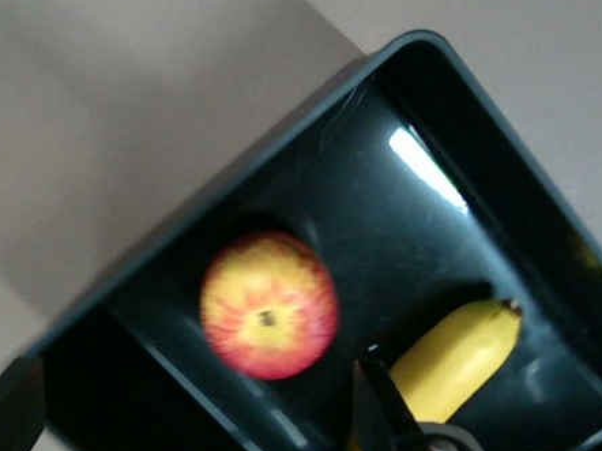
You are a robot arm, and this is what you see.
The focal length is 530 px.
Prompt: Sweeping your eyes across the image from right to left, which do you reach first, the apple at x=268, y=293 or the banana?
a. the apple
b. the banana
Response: b.

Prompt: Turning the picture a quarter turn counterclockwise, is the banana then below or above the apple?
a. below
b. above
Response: b.

